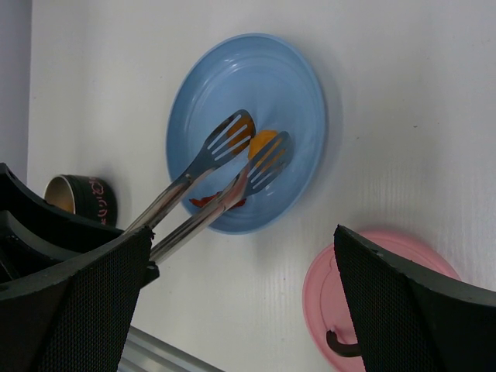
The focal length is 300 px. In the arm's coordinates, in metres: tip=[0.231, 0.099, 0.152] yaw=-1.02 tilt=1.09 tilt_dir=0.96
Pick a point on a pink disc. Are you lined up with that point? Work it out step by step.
Pink disc: pixel (326, 311)
Where the gripper would land if lowered vertically: (340, 222)
Gap right in the image ≈ -0.008 m
Gap up in the image ≈ -0.074 m
Image right, in the arm's axes = (cos(yaw), sin(yaw)) = (cos(-1.02), sin(-1.02)) = (0.523, -0.852)
Image up, in the arm's axes = (-sin(yaw), cos(yaw)) = (0.852, 0.523)
Move = gap right * image right + gap up * image up = -0.008 * (0.523, -0.852) + (-0.074) * (0.852, 0.523) = (-0.067, -0.032) m
New position = tip + move = (0.231, 0.099) + (-0.067, -0.032) = (0.164, 0.067) m
Distance to move = sqrt((-0.067)^2 + (-0.032)^2) = 0.074 m
Lined up (within 0.02 m)? 0.074 >= 0.02, so no
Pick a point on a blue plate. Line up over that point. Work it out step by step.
Blue plate: pixel (253, 73)
Where the gripper would land if lowered vertically: (340, 222)
Gap right in the image ≈ -0.085 m
Gap up in the image ≈ 0.152 m
Image right, in the arm's axes = (cos(yaw), sin(yaw)) = (cos(-1.02), sin(-1.02)) = (0.523, -0.852)
Image up, in the arm's axes = (-sin(yaw), cos(yaw)) = (0.852, 0.523)
Move = gap right * image right + gap up * image up = -0.085 * (0.523, -0.852) + 0.152 * (0.852, 0.523) = (0.085, 0.152) m
New position = tip + move = (0.231, 0.099) + (0.085, 0.152) = (0.316, 0.251) m
Distance to move = sqrt(0.085^2 + 0.152^2) = 0.174 m
Lined up before the move (within 0.02 m)? 0.174 >= 0.02, so no
